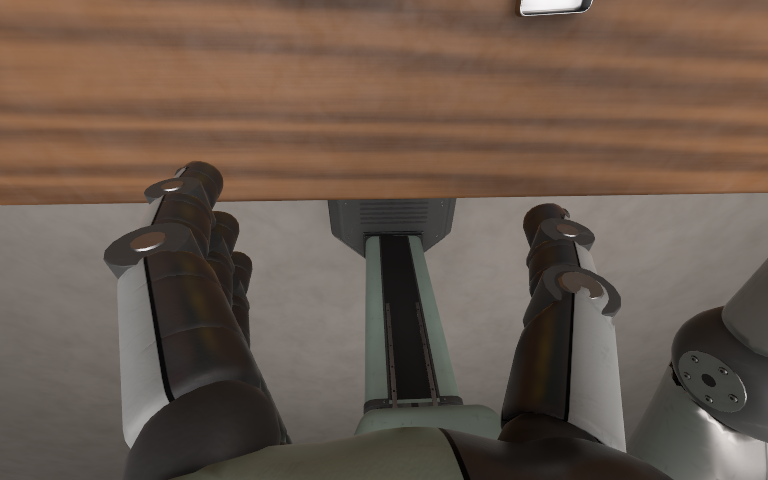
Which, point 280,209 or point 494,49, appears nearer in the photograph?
point 494,49

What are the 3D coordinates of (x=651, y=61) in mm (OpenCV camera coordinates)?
(343, -229, 369)

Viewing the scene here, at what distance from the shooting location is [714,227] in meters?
1.589

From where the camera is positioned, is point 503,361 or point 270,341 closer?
point 270,341

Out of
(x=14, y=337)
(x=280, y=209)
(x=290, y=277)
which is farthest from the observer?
(x=14, y=337)

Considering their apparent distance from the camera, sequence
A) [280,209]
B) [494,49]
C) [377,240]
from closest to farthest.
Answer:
[494,49] < [377,240] < [280,209]

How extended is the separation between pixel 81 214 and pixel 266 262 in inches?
33.59

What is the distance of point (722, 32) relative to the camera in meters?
0.354

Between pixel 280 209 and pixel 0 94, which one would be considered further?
pixel 280 209

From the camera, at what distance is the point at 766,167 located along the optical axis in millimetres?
467

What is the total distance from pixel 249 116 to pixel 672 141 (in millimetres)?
617

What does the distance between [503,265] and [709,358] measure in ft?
5.053

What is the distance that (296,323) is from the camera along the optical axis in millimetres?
1909

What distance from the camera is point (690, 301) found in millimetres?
1962

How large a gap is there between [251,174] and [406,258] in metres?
0.715

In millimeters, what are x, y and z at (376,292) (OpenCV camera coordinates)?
(-24, 169, 929)

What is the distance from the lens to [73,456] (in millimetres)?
3014

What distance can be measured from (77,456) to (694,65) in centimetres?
512.8

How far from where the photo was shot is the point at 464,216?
57.92 inches

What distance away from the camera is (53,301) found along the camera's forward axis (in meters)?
1.690

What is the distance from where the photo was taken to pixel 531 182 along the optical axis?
18.24 inches

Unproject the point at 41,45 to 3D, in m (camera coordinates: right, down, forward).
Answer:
(-0.394, -0.224, 0.331)

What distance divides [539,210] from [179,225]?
0.443 ft
